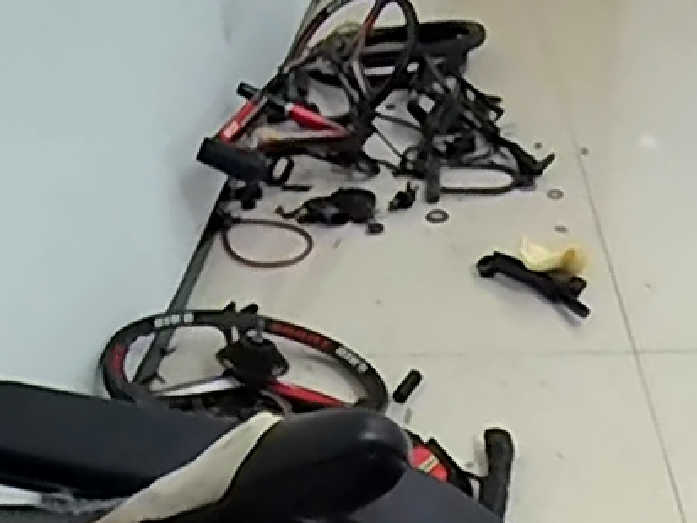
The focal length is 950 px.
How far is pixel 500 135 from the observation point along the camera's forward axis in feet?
7.418

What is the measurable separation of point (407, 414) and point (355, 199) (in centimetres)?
72.0

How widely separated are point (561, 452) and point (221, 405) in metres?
0.495

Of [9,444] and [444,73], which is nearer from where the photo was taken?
[9,444]

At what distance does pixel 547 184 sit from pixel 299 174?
58.6 centimetres

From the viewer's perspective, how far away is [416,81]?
248.8cm

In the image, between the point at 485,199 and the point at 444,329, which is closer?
the point at 444,329

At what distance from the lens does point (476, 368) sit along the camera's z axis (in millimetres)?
1572

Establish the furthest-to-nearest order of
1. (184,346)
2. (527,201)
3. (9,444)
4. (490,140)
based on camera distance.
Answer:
(490,140)
(527,201)
(184,346)
(9,444)

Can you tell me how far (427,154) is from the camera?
2.222 m

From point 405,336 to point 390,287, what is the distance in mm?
125

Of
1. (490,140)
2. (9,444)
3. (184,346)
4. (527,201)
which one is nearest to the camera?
(9,444)

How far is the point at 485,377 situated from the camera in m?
1.537

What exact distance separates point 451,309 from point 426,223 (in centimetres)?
28.3

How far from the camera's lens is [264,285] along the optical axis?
1864 millimetres

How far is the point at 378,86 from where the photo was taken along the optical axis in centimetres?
249.4

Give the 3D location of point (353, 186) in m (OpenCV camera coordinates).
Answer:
(0.012, -0.171, 2.164)

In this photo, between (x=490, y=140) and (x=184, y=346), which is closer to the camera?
(x=184, y=346)

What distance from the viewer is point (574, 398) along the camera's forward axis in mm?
1444

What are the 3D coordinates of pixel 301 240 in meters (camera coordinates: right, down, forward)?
(-0.098, -0.044, 1.977)

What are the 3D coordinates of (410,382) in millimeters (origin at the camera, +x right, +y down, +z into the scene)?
(98, 189, 1487)

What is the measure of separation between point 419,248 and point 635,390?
1.915 feet

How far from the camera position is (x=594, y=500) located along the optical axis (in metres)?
1.253
